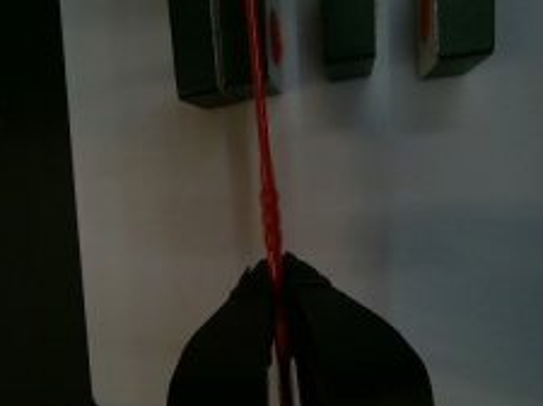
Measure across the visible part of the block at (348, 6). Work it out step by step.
Actual span ≈ 2.2 cm
Endpoints: (321, 8), (374, 6)
Span in pixels = √((374 − 321)² + (8 − 6)²) = 53 px
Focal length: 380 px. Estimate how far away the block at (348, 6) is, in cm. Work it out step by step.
Depth = focal length × actual span / span in pixels = 380 × 2.2 / 53 = 15.8 cm
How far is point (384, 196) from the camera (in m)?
0.20
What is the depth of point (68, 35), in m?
0.23
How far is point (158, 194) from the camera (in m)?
0.23
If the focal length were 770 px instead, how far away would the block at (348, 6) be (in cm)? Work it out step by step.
Depth = focal length × actual span / span in pixels = 770 × 2.2 / 53 = 32.0 cm
